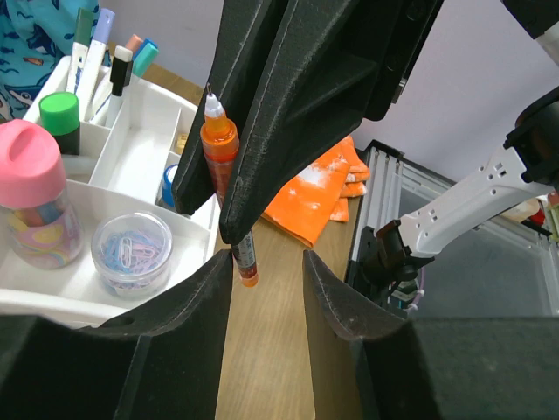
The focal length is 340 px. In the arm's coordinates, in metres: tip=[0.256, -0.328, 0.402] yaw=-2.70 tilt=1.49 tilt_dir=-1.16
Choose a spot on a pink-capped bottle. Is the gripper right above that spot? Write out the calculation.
Pink-capped bottle: pixel (37, 210)
Where the gripper would land: (181, 388)
Gap right in the picture ≈ -0.125 m
Gap up in the picture ≈ 0.055 m
Picture right, in the arm's axes = (cos(yaw), sin(yaw)) = (cos(-2.70), sin(-2.70)) = (-0.904, -0.427)
Picture up, in the arm's axes = (-sin(yaw), cos(yaw)) = (0.427, -0.904)
Move = gap right * picture right + gap up * picture up = -0.125 * (-0.904, -0.427) + 0.055 * (0.427, -0.904) = (0.136, 0.004) m
Goal = tip + move = (0.256, -0.328) + (0.136, 0.004) = (0.392, -0.324) m
Distance to move = sqrt(0.136^2 + 0.004^2) = 0.136 m
Lined up (within 0.02 m)? 0.136 >= 0.02, so no
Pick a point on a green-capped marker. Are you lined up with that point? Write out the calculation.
Green-capped marker: pixel (57, 107)
Where the gripper would land: (181, 388)
Gap right in the picture ≈ -0.137 m
Gap up in the picture ≈ 0.131 m
Picture right, in the arm's axes = (cos(yaw), sin(yaw)) = (cos(-2.70), sin(-2.70)) = (-0.904, -0.427)
Picture up, in the arm's axes = (-sin(yaw), cos(yaw)) = (0.427, -0.904)
Move = gap right * picture right + gap up * picture up = -0.137 * (-0.904, -0.427) + 0.131 * (0.427, -0.904) = (0.180, -0.060) m
Goal = tip + move = (0.256, -0.328) + (0.180, -0.060) = (0.436, -0.388) m
Distance to move = sqrt(0.180^2 + (-0.060)^2) = 0.190 m
Lined up (within 0.02 m)? 0.190 >= 0.02, so no
